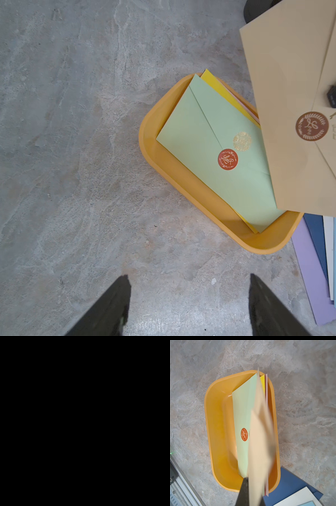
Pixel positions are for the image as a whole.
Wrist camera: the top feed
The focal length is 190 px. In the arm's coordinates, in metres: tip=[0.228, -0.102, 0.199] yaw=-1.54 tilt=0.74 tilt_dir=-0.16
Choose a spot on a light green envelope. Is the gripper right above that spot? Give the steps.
Light green envelope: pixel (218, 174)
Going straight down, the gripper lands at: (168, 245)
Gap right in the image ≈ 0.073 m
Gap up in the image ≈ 0.099 m
Image right, in the arm's axes = (cos(yaw), sin(yaw)) = (cos(-1.54), sin(-1.54)) = (0.031, -1.000)
Image up, in the arm's axes = (-sin(yaw), cos(yaw)) = (1.000, 0.031)
Move = gap right × image right + gap up × image up = 0.073 × (0.031, -1.000) + 0.099 × (1.000, 0.031) = (0.101, -0.070) m
Target = tip + move = (0.228, -0.102) + (0.101, -0.070) = (0.329, -0.172) m
Length of the move = √(0.101² + (-0.070)²) = 0.123 m
Lined up (within 0.02 m)? 0.123 ≥ 0.02, so no
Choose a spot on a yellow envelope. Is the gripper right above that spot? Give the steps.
Yellow envelope: pixel (216, 84)
Going straight down, the gripper lands at: (168, 245)
Gap right in the image ≈ 0.056 m
Gap up in the image ≈ 0.205 m
Image right, in the arm's axes = (cos(yaw), sin(yaw)) = (cos(-1.54), sin(-1.54)) = (0.031, -1.000)
Image up, in the arm's axes = (-sin(yaw), cos(yaw)) = (1.000, 0.031)
Move = gap right × image right + gap up × image up = 0.056 × (0.031, -1.000) + 0.205 × (1.000, 0.031) = (0.207, -0.050) m
Target = tip + move = (0.228, -0.102) + (0.207, -0.050) = (0.435, -0.152) m
Length of the move = √(0.207² + (-0.050)²) = 0.213 m
Lined up (within 0.02 m)? 0.213 ≥ 0.02, so no
